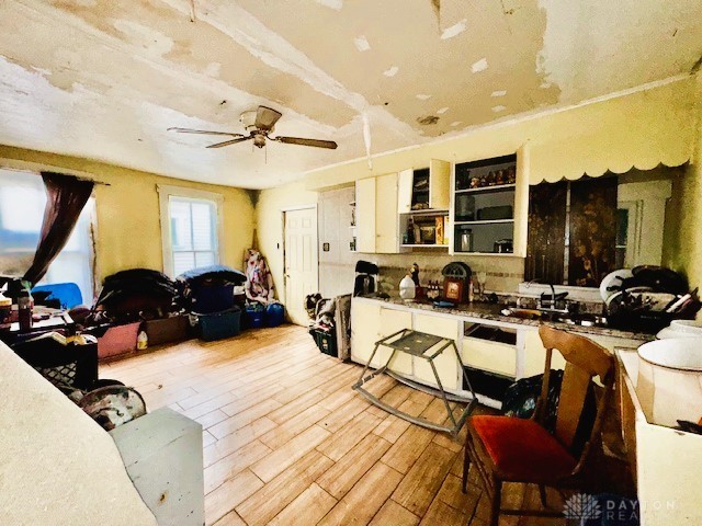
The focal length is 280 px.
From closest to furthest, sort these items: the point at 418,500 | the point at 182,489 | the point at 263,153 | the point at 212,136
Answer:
the point at 182,489 < the point at 418,500 < the point at 212,136 < the point at 263,153

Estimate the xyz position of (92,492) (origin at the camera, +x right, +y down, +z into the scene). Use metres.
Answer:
(-0.69, 0.61, 0.74)

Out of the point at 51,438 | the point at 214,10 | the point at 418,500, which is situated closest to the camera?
the point at 51,438

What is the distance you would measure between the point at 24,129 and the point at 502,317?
5.13m

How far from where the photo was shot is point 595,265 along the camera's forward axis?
248cm

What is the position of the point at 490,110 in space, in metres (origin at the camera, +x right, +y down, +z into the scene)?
(1.26, -1.38, 2.50)

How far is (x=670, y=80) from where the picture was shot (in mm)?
2021

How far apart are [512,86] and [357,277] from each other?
2495 millimetres

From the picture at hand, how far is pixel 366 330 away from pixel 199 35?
3026 mm

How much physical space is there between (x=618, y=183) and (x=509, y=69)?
1447 millimetres

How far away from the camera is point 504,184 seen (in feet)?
9.00

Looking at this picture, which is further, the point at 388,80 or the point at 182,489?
the point at 388,80

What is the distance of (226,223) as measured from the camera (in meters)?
5.62

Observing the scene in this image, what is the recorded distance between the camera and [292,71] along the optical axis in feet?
6.22

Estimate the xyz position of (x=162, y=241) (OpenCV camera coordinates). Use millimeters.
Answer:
(-3245, -369, 4785)

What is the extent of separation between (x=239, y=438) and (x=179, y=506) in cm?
125

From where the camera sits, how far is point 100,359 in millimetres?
3693

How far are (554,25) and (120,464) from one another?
9.11ft

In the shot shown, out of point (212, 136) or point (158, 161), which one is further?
point (158, 161)

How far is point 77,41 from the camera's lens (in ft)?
5.30

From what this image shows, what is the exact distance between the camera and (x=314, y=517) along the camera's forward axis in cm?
157

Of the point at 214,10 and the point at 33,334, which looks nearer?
the point at 214,10

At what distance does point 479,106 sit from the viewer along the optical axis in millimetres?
2439
